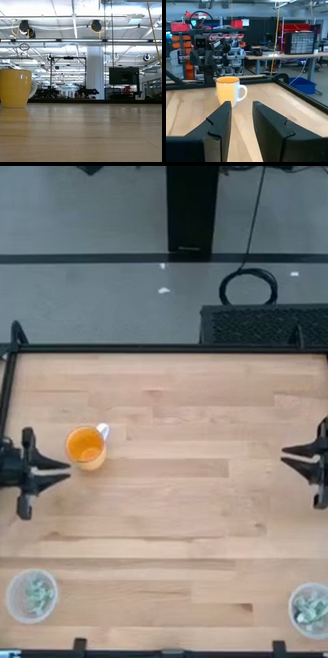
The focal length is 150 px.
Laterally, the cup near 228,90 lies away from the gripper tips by 0.006 m to the left.
